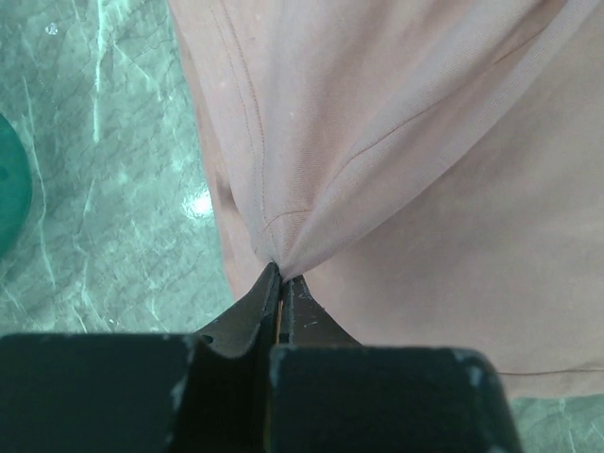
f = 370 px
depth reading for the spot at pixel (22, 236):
0.24 metres
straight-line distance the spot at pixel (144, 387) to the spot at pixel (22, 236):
0.27 metres
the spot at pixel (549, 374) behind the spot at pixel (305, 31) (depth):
0.03 metres
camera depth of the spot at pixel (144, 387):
0.03 metres
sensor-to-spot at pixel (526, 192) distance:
0.19 metres
